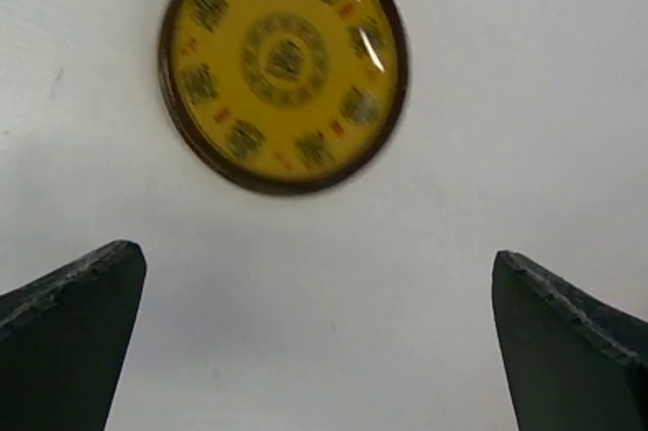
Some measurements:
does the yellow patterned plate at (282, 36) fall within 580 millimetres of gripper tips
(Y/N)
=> Y.
